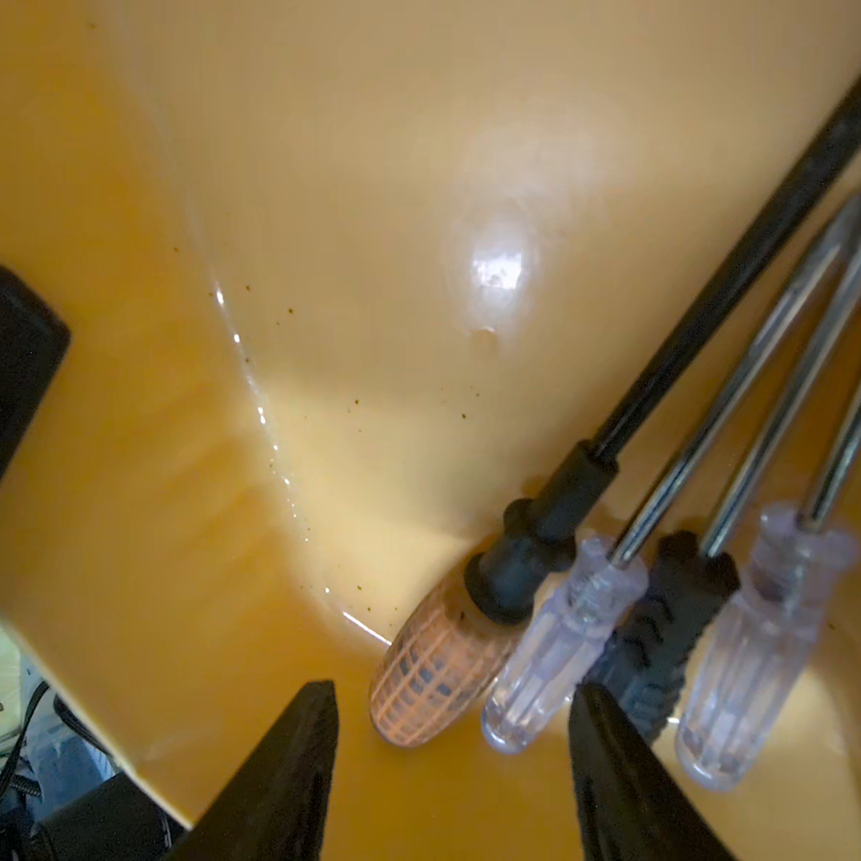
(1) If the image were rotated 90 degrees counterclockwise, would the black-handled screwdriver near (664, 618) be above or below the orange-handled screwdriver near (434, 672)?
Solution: above
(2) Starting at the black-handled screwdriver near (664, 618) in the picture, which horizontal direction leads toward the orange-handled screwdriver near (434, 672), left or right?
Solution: left
